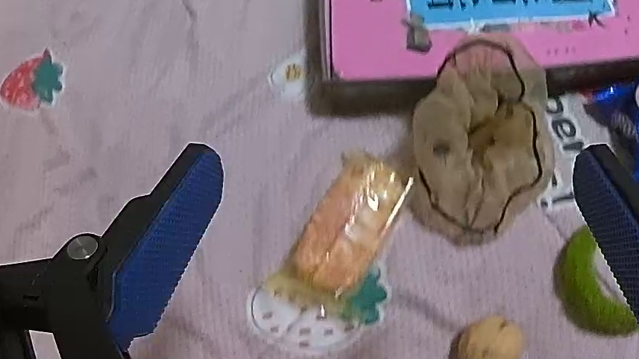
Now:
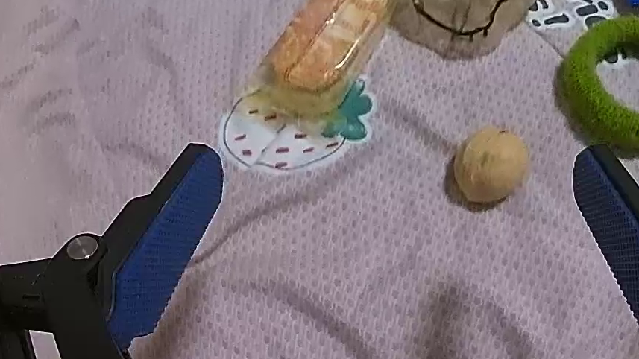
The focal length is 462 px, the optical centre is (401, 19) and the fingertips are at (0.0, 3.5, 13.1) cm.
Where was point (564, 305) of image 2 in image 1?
out of view
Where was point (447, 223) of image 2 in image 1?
out of view
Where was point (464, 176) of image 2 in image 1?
out of view
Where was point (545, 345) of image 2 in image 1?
out of view
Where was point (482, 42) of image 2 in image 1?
[491, 235]
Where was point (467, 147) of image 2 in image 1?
[471, 336]
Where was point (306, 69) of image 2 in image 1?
[329, 272]
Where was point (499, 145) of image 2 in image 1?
[499, 342]
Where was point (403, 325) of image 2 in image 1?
out of view
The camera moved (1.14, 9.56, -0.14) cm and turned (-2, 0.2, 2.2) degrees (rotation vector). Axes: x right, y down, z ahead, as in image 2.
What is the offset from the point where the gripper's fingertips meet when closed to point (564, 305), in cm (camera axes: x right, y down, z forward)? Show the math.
Same point in image 1: out of view, so can't triangulate
Depth by eye ~ 15.6 cm
Right of the camera ~ 6.7 cm
Down from the camera ~ 11.9 cm
Offset = (right, down, depth) - fingertips = (6.7, 11.9, 15.6) - (0.0, 3.5, 13.1) = (6.7, 8.4, 2.5) cm
If I closed now, would that point be between the fingertips? no
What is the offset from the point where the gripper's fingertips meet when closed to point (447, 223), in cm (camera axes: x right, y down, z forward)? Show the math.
Same point in image 1: out of view, so can't triangulate
Depth by eye ~ 18.5 cm
Right of the camera ~ 1.9 cm
Down from the camera ~ 8.8 cm
Offset = (right, down, depth) - fingertips = (1.9, 8.8, 18.5) - (0.0, 3.5, 13.1) = (1.9, 5.3, 5.4) cm
If I closed now, would that point be between the fingertips? no
